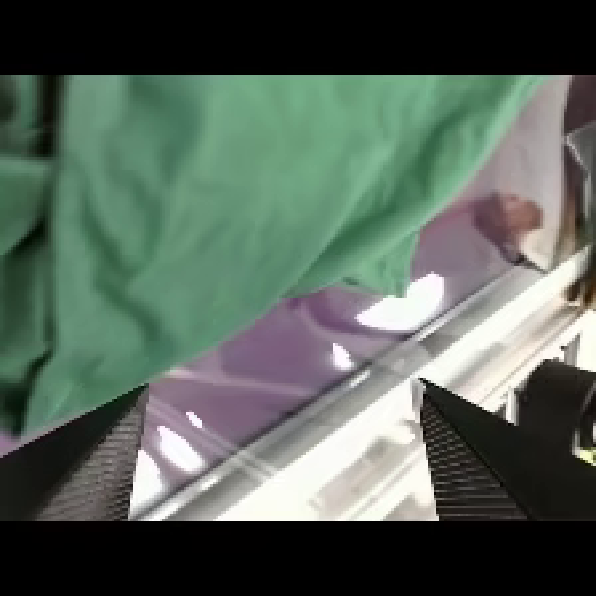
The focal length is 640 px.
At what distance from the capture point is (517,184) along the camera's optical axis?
67.6cm

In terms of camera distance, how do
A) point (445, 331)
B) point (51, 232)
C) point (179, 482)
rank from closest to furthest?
point (51, 232) → point (179, 482) → point (445, 331)

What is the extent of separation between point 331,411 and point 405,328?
118mm

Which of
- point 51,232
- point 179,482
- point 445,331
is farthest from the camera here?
point 445,331

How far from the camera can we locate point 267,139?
15.56 inches

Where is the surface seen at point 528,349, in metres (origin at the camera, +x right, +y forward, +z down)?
(0.307, 0.784, 0.051)

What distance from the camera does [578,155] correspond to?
2.530 feet

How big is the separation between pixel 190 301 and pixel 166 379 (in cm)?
5.3

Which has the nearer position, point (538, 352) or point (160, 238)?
point (160, 238)

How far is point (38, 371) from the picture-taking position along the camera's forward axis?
1.099ft

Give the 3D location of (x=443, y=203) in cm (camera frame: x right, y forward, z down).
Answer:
(14.2, 55.1, -9.1)

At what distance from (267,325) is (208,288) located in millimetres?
72

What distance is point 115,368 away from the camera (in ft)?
1.22

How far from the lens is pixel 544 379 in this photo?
0.76 m

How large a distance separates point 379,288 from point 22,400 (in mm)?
310

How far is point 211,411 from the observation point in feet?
1.44

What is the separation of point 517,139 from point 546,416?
0.32 metres

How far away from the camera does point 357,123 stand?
0.46m

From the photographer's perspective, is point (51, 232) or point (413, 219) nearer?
point (51, 232)

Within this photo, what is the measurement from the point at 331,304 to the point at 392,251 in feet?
0.26

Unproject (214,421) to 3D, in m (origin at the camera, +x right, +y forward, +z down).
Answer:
(-0.044, 0.445, 0.079)

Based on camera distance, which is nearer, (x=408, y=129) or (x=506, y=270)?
(x=408, y=129)

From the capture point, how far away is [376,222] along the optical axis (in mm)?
507
